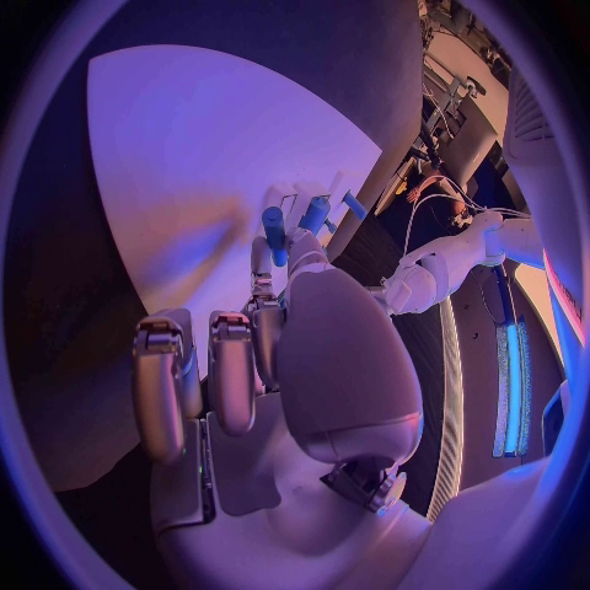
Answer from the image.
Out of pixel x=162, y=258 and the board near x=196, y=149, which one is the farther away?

From the camera's viewpoint, the farther of pixel x=162, y=258 and the board near x=196, y=149 is pixel x=162, y=258.

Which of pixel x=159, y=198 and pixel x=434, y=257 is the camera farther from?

Between pixel x=159, y=198 and pixel x=434, y=257, the greater distance from the camera belongs to pixel x=434, y=257.

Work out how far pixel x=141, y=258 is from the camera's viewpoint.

The camera is separated from pixel x=141, y=258 by 2.8 inches.

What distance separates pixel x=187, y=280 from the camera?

In camera coordinates, pixel x=187, y=280 has a depth of 4.5 inches.

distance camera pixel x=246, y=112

Pixel x=246, y=112 sits 2.6 inches from the camera.

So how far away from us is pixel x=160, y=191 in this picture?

From the look of it, pixel x=160, y=191 is 2.3 inches from the camera.

